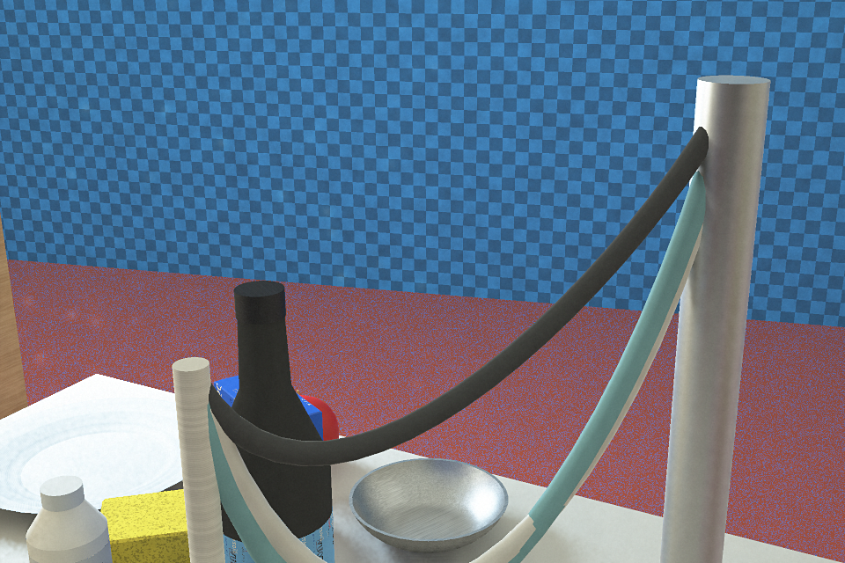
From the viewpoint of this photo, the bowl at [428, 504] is 929 millimeters away.
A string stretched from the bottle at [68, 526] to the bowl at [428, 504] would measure 331 millimeters.
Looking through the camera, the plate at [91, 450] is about 1033 millimeters away.
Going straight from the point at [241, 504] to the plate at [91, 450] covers 745 millimeters.
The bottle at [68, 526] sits 728 millimeters from the camera.
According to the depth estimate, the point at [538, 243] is 3950 millimeters from the camera.
